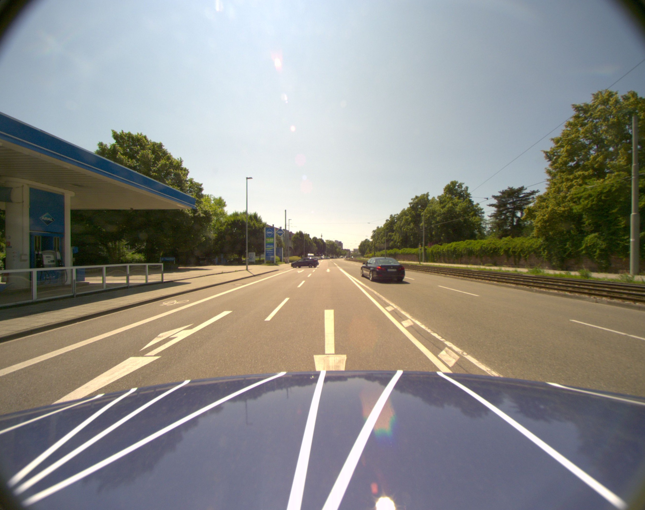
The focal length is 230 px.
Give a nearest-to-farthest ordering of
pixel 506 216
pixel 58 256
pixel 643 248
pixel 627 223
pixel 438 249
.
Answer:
pixel 58 256 → pixel 643 248 → pixel 627 223 → pixel 438 249 → pixel 506 216

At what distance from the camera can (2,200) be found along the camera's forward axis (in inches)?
352

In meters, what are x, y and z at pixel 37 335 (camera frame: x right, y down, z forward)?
(-6.34, 1.71, 5.01)

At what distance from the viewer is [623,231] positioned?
1586 centimetres

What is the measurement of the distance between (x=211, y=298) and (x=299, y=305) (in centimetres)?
426

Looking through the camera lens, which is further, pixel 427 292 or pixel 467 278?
pixel 467 278

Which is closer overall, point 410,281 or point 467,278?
point 410,281

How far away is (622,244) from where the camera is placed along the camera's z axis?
1576cm

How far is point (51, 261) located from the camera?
1038cm

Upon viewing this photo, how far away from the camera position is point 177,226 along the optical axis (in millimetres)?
27363

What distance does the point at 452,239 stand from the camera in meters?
45.7

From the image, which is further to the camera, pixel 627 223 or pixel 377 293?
pixel 627 223

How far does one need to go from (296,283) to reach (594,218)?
75.5ft

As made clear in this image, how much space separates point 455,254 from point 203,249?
149 feet

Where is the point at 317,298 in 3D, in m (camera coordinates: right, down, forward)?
(-0.23, 1.60, 8.84)

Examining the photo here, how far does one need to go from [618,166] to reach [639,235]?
6116 millimetres

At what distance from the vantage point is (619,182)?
1635 cm

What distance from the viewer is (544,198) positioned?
2297 centimetres

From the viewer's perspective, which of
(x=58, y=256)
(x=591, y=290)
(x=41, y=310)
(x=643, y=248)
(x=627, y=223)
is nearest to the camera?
(x=41, y=310)

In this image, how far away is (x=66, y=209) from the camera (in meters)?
11.0

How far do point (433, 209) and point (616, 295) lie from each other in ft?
125

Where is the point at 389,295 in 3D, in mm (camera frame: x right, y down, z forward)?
(2565, 1478, 8825)

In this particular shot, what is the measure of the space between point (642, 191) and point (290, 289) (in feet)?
82.5
